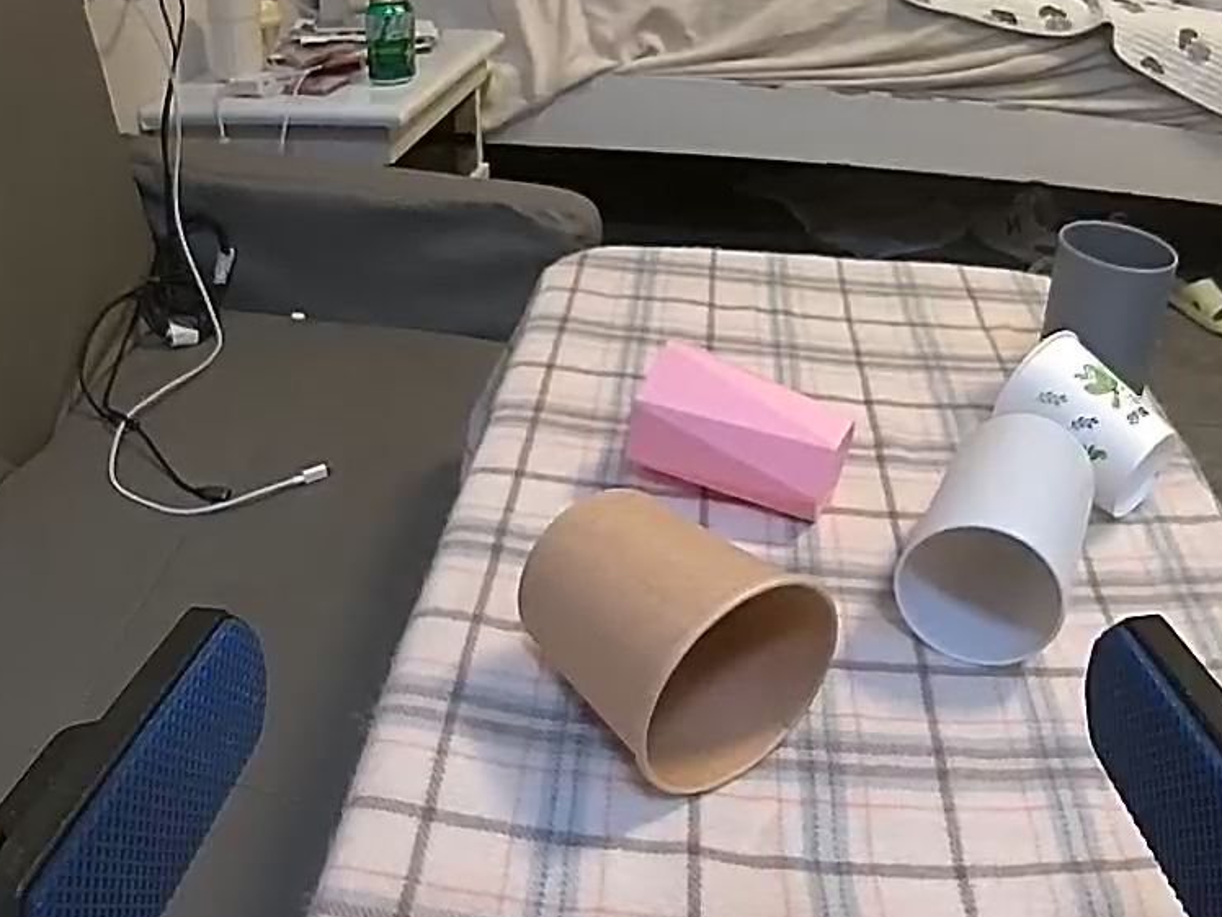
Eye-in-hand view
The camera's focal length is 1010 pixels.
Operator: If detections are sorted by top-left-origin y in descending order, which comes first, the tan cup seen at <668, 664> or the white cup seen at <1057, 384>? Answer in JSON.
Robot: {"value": "the tan cup"}
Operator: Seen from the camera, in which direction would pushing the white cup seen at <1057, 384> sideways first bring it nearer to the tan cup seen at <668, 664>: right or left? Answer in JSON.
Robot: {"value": "left"}
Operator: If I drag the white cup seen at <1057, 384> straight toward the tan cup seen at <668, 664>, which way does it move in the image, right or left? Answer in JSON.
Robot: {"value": "left"}
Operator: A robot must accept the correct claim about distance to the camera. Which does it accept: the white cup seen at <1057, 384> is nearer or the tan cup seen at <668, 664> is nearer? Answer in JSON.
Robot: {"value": "the tan cup is nearer"}
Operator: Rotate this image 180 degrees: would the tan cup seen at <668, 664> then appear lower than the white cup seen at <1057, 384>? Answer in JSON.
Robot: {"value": "no"}
